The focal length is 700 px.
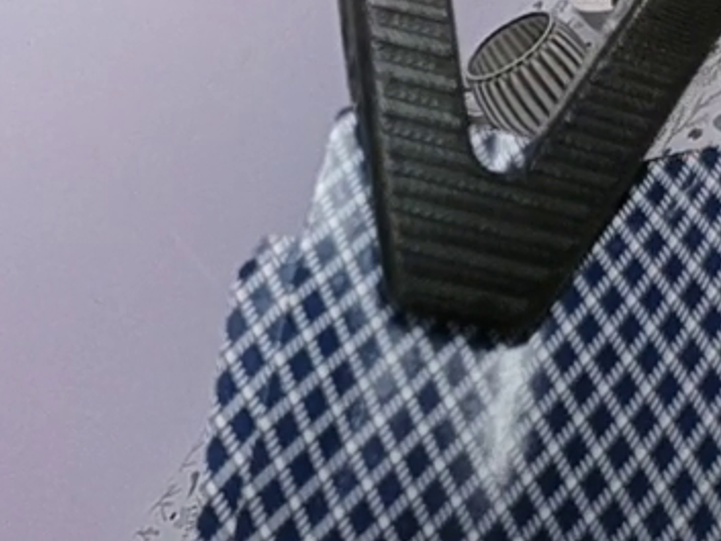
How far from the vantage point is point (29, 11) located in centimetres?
51.0

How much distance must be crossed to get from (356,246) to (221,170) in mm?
573

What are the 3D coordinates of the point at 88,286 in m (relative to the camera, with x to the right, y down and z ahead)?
(-0.237, 0.014, 0.579)

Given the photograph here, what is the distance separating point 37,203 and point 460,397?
56.3 centimetres

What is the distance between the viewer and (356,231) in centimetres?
6.9

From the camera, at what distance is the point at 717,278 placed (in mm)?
59

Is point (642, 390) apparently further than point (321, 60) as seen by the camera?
No

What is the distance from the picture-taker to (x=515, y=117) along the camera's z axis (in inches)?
20.63

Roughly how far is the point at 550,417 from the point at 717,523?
1.8 centimetres

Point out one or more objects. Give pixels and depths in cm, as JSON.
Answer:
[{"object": "playing cards", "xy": [673, 480], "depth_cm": 5.2}]

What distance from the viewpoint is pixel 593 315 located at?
6.3 centimetres

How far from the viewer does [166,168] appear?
59.5 centimetres

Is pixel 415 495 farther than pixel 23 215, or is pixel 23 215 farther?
pixel 23 215

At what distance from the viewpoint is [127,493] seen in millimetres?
627

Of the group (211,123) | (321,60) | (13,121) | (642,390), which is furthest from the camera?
(321,60)

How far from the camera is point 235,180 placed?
2.062 ft

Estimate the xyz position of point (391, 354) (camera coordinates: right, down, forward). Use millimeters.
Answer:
(3, 8, 65)
